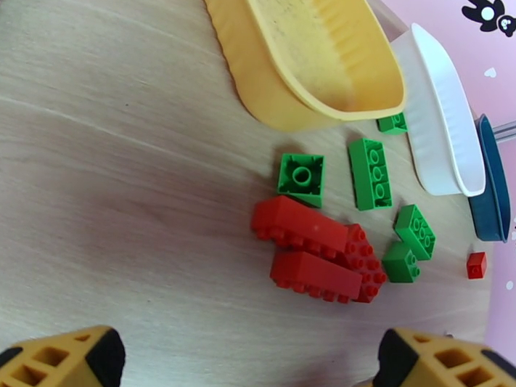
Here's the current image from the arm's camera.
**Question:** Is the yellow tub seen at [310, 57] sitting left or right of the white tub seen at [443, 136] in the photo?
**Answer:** left

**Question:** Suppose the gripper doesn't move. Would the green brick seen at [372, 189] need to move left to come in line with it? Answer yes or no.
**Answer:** yes

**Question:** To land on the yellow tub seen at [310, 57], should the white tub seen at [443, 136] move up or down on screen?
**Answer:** up

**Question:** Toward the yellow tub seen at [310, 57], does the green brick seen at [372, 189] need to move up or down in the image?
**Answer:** up

